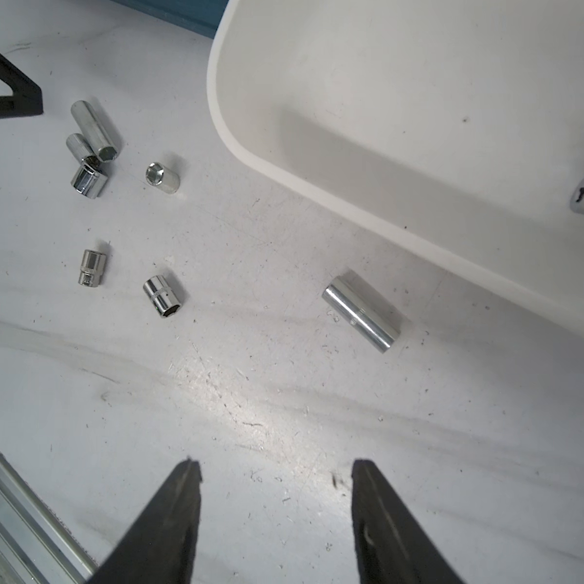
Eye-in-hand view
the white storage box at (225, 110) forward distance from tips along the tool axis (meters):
0.13
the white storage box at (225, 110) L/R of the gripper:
left
